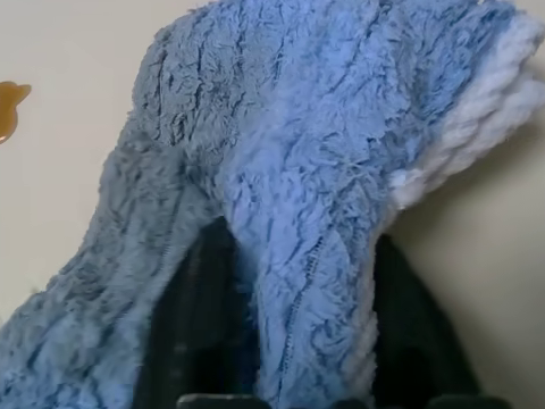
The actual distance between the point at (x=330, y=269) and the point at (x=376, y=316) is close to 0.013 metres.
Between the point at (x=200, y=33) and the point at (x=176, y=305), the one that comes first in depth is the point at (x=176, y=305).
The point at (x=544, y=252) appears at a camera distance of 0.114 metres.
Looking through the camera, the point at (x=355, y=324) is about 0.084 metres away.
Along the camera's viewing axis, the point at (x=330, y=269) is 0.087 metres out.
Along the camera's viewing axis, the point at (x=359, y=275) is 0.088 metres out.
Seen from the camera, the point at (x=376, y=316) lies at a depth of 0.088 metres.
